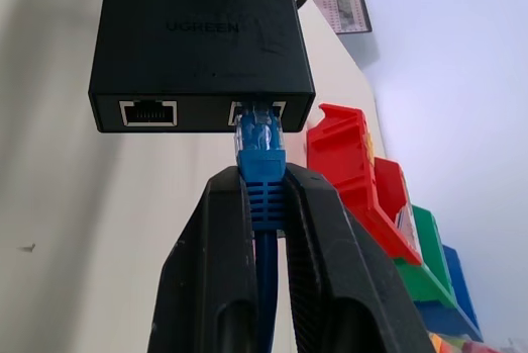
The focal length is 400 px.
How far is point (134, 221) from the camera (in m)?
0.241
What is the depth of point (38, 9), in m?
0.242
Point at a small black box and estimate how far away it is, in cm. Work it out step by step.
Pixel: (191, 48)
Endpoints: (95, 53), (305, 53)
Apparent span = 305 - 95 = 210 px
Actual span ≈ 6.3 cm
Distance = focal length × actual span / apparent span = 400 × 6.3 / 210 = 12.0 cm
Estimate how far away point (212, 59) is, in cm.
11.5
